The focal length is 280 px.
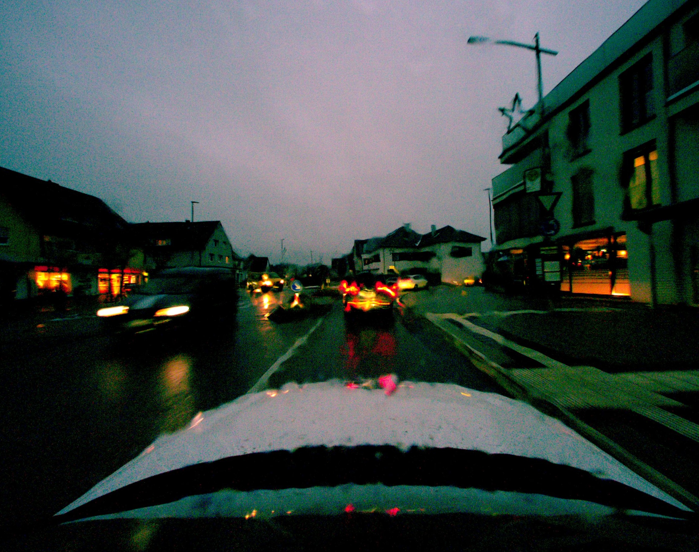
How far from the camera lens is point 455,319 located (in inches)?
326

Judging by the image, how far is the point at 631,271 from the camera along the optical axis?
34.0 feet

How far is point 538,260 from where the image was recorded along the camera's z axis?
15.5m

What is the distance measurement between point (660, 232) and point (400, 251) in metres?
45.9

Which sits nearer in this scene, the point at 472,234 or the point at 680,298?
the point at 680,298

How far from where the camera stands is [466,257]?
48.1 metres

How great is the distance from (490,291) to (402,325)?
14739 mm

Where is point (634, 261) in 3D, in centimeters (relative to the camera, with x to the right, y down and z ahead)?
(1083, -55, 1024)

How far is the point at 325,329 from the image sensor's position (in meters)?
7.90

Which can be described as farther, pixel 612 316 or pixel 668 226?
pixel 668 226

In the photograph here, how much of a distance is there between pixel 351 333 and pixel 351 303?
3.27ft

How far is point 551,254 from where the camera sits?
47.9 ft

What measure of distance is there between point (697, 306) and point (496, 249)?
11.0 m

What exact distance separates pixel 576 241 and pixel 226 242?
57.2 metres

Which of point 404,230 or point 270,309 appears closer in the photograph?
point 270,309

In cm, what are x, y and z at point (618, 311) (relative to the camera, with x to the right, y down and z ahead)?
(771, 102, 779)

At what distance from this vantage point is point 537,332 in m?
5.95

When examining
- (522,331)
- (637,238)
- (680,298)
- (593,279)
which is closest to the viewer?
(522,331)

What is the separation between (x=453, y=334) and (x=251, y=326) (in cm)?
585

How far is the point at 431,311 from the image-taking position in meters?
10.2

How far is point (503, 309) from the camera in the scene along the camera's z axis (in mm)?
9471

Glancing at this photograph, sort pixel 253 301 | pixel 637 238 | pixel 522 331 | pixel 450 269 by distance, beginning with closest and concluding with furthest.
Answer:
pixel 522 331, pixel 637 238, pixel 253 301, pixel 450 269

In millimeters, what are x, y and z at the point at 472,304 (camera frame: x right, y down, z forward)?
(5305, 1233, 12055)
